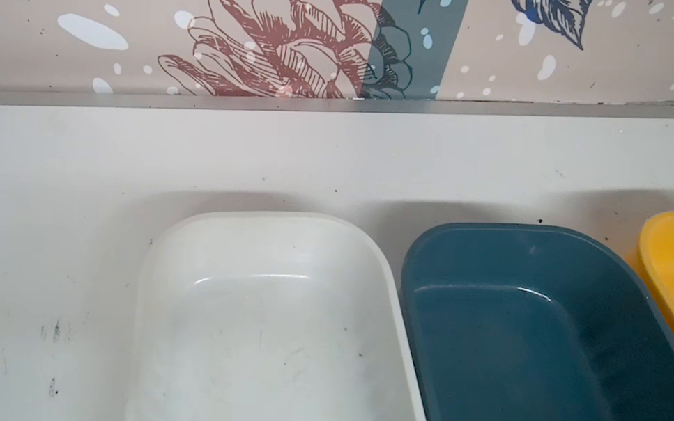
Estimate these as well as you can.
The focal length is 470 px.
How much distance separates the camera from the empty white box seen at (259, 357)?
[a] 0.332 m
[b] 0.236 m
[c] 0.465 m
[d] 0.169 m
[a]
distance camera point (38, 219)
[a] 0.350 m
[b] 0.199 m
[a]
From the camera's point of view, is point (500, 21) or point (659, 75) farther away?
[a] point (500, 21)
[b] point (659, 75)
[b]
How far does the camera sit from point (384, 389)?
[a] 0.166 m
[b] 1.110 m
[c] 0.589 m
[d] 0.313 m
[d]
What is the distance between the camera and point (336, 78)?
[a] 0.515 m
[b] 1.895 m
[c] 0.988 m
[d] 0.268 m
[a]
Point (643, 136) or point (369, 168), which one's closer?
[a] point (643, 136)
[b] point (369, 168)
[b]
